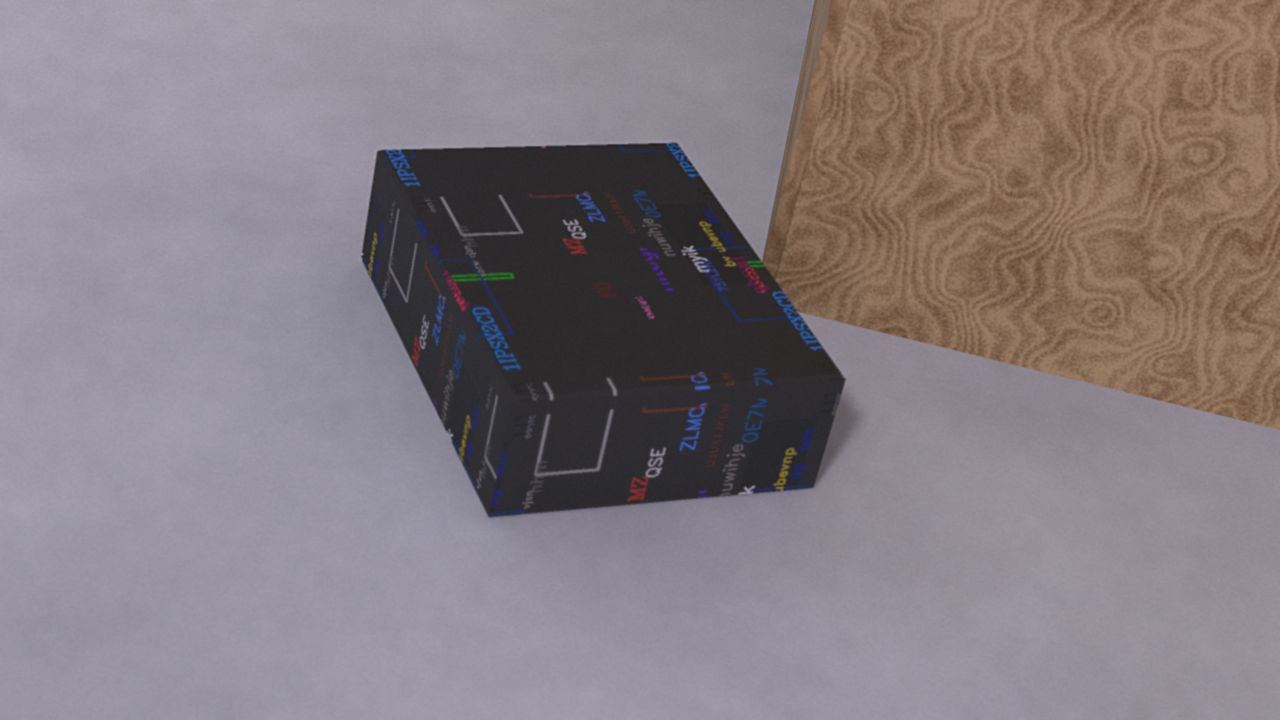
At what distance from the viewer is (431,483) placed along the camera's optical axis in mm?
471

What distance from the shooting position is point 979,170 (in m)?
0.52

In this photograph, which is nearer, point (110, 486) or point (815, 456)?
point (110, 486)

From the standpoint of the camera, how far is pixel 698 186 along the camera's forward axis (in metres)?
0.53

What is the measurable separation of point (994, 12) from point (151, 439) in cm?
19.5

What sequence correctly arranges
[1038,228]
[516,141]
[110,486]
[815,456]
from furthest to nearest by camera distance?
[516,141] > [1038,228] > [815,456] > [110,486]

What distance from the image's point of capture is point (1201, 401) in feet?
1.79

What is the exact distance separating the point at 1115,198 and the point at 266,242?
18.7 cm

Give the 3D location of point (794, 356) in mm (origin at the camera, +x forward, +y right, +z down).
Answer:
(479, 31, -1)

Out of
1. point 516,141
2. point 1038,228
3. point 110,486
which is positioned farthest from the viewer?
point 516,141

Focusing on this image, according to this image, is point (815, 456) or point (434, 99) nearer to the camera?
point (815, 456)

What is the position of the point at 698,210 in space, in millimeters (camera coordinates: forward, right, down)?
(519, 13, -32)

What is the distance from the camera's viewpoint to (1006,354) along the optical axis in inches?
21.54

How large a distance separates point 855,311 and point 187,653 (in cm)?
19.2

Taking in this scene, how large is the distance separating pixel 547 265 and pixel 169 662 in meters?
0.12

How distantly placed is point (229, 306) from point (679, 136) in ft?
0.48

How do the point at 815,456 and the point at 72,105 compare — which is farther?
the point at 72,105

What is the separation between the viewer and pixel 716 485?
482mm

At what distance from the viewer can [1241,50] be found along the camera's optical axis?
19.66 inches

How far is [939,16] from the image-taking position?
505 mm

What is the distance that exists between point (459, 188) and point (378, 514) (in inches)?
3.25

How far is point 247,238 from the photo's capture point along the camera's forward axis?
53.0cm

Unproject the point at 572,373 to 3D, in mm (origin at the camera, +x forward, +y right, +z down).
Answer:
(459, -13, 3)
